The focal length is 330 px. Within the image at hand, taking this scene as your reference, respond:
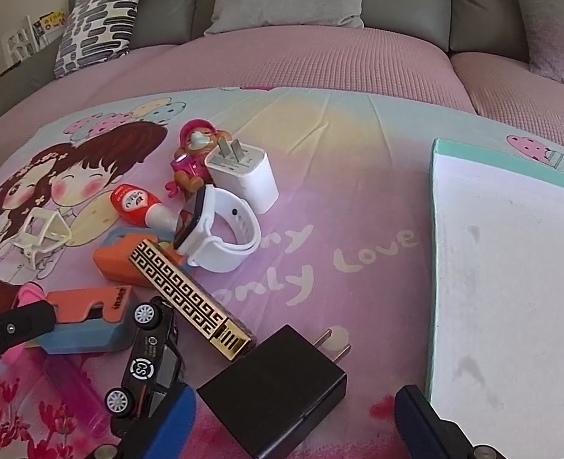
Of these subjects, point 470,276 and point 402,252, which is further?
point 402,252

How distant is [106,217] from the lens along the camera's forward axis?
25.3 cm

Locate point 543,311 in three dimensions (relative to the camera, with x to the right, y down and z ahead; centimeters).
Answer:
(15.6, 3.9, 14.3)

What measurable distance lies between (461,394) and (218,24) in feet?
3.03

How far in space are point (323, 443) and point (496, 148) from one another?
0.997 feet

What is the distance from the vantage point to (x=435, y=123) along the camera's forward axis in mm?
302

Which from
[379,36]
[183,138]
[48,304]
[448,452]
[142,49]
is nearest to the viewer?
[448,452]

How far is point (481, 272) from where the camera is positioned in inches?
6.61

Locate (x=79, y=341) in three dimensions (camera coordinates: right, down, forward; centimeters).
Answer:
(-11.4, 5.6, 14.8)

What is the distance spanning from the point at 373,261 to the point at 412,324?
46 millimetres

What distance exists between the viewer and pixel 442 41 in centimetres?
73.5

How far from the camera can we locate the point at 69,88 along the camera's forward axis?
0.76 metres

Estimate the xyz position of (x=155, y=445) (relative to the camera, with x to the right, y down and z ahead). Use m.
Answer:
(-0.035, 0.055, 0.068)

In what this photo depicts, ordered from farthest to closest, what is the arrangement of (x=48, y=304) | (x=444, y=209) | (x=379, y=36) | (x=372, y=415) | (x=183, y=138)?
1. (x=379, y=36)
2. (x=183, y=138)
3. (x=444, y=209)
4. (x=48, y=304)
5. (x=372, y=415)

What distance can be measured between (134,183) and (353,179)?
0.619ft

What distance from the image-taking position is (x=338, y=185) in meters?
0.24

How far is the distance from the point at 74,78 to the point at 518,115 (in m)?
1.16

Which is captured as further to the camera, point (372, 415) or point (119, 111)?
point (119, 111)

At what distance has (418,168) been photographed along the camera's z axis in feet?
0.81

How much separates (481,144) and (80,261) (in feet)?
1.21

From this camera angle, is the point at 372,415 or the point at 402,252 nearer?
the point at 372,415

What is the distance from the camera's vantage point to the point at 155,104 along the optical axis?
40.9cm

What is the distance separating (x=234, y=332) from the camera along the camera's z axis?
0.14m
